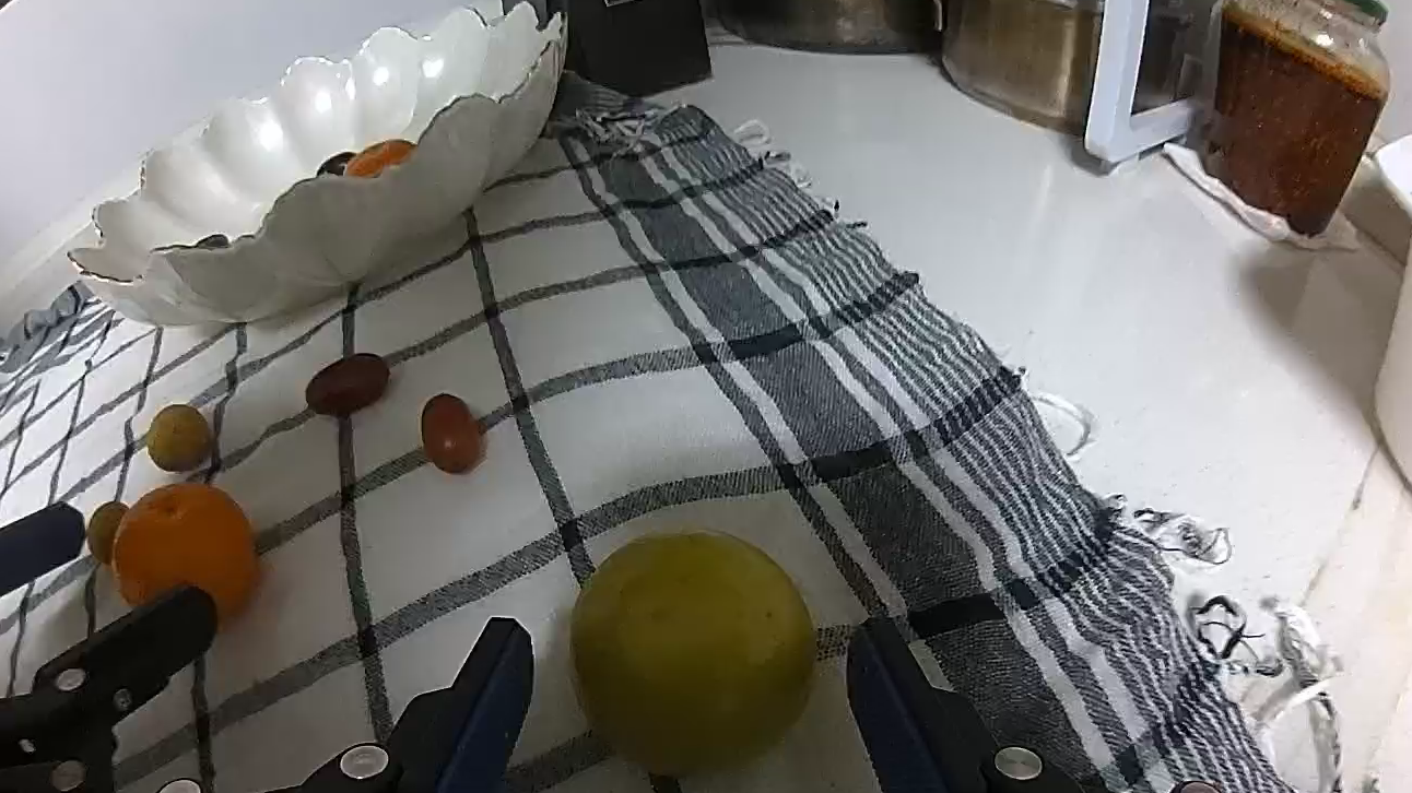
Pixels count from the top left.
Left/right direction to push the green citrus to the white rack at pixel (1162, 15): right.
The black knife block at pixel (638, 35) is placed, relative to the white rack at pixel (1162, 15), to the left in this shot.
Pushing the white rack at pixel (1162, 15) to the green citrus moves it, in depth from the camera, closer
